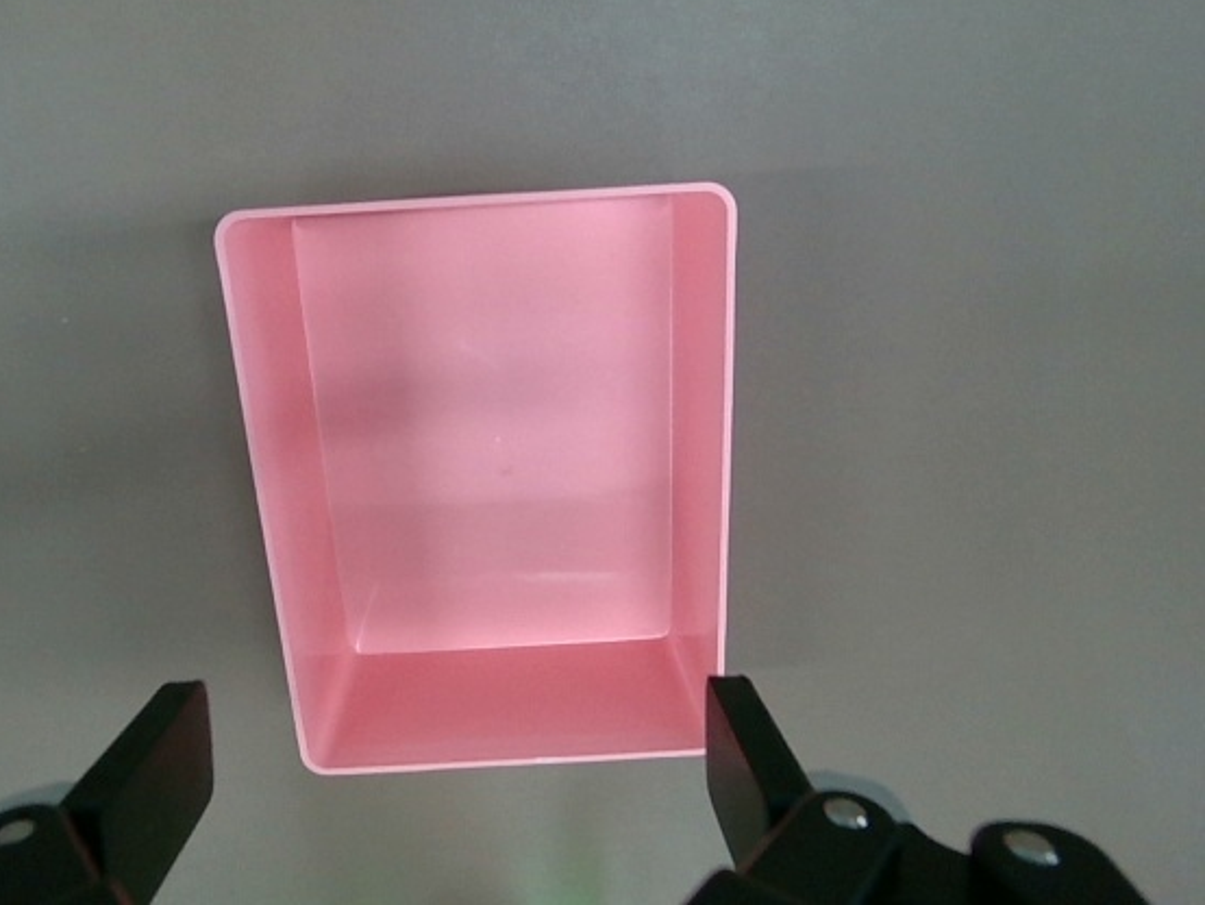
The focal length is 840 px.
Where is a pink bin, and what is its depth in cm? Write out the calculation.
Pixel: (488, 381)
Edges: (473, 196), (505, 763)
Apparent span = √((505 − 473)² + (763 − 196)²) = 568 px
True span ≈ 32.7 cm
Distance from the camera = focal length × true span / apparent span = 840 × 32.7 / 568 = 48.4 cm
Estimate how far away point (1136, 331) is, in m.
0.507
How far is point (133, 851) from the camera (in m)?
0.120
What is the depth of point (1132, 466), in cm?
53.5
